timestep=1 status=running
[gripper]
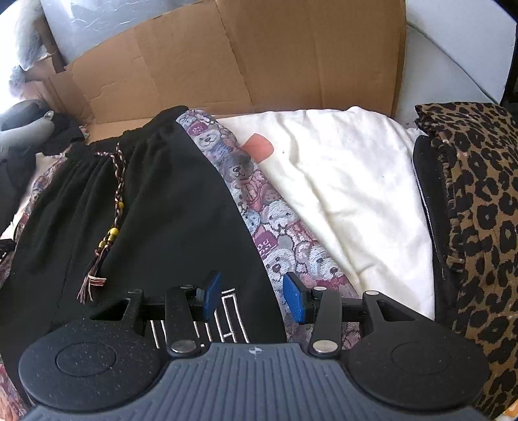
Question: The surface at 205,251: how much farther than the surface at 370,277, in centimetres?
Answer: 3.6

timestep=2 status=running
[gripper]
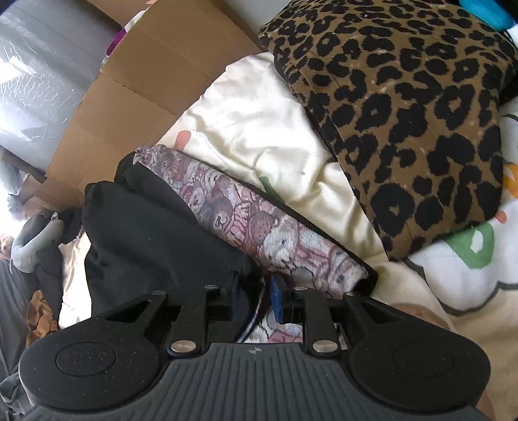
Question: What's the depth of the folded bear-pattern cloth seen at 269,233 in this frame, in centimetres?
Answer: 17.4

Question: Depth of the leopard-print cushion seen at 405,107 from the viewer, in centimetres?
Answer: 11.7

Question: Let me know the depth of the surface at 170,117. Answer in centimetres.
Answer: 45.5

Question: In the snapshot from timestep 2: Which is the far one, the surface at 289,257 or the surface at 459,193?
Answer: surface at 289,257

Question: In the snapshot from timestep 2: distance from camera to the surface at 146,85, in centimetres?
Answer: 36.7

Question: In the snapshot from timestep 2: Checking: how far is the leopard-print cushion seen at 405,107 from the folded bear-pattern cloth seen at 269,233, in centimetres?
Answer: 12.9

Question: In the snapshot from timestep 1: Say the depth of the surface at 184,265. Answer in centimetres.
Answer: 21.6

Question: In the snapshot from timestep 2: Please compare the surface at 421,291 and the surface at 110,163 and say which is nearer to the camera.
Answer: surface at 421,291

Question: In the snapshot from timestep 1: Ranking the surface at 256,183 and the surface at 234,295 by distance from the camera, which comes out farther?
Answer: surface at 256,183

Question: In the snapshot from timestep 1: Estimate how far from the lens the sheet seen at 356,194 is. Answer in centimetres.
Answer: 23.4

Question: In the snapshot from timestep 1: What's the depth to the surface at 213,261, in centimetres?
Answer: 21.5

